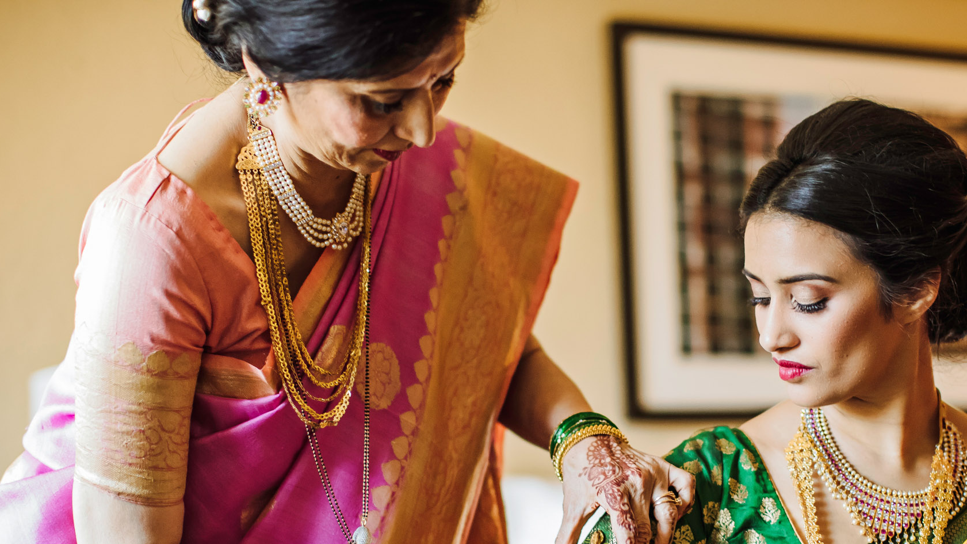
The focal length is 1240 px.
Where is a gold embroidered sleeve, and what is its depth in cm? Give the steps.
Position in the image: (136, 352)
Edge pixels: (136, 205), (136, 501)
Size in the image = 501 − 205 = 296 px
Real size ≈ 22.1 cm
Distance from the camera = focal length × real size ÷ size in the image = 1240 × 22.1 ÷ 296 = 92.6 cm
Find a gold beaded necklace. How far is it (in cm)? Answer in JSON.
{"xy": [296, 343], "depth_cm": 102.9}
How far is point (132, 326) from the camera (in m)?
0.919
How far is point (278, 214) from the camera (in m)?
1.023
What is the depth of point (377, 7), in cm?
86.9
